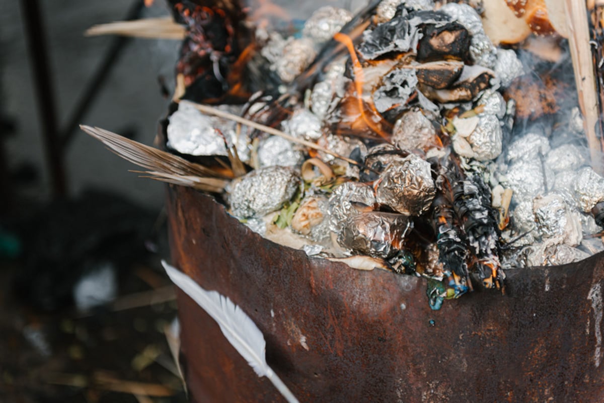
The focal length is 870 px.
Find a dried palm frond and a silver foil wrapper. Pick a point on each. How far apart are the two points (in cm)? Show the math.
Dried palm frond: at (162, 163), depth ≈ 85.5 cm
Silver foil wrapper: at (203, 133), depth ≈ 90.9 cm
Difference across the image ≈ 4.8 cm
Depth difference = 90.9 - 85.5 = 5.4 cm
Total distance = √(difference across the image² + depth difference²) = √(4.8² + 5.4²) = 7.2 cm
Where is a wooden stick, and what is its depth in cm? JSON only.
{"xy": [265, 129], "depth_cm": 88.2}
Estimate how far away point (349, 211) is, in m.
0.80
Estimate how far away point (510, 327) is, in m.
0.77
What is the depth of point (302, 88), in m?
0.95
